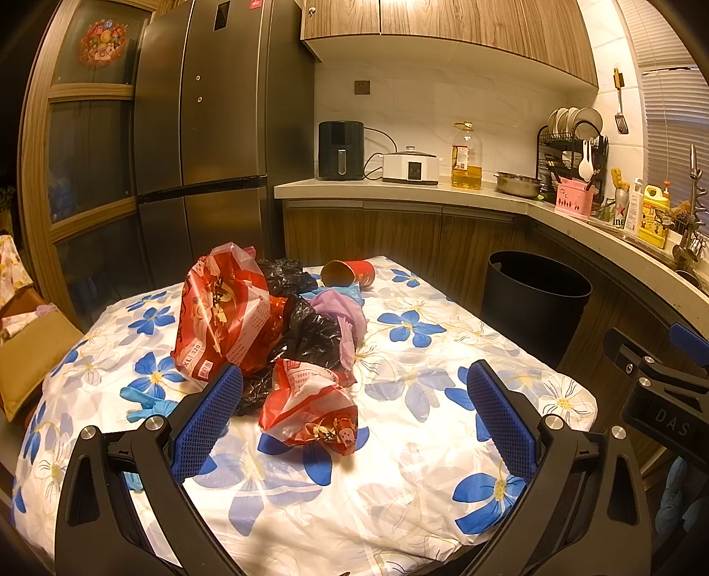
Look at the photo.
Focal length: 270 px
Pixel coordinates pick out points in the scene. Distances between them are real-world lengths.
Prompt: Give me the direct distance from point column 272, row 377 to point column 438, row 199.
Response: approx. 87.2cm

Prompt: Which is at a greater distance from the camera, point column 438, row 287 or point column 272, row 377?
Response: point column 438, row 287

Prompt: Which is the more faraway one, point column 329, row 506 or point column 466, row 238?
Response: point column 466, row 238

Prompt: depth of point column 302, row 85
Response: approx. 105.9cm

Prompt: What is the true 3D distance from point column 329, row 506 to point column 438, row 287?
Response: approx. 99.6cm

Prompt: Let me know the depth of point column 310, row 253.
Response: approx. 109.2cm

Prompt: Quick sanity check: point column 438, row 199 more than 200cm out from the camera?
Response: no

